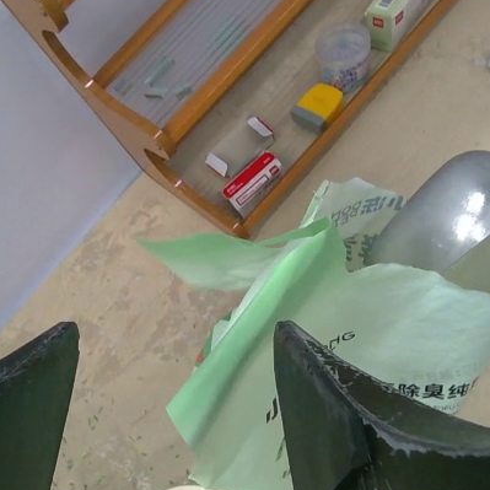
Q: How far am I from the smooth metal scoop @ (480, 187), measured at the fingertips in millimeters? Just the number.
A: 170
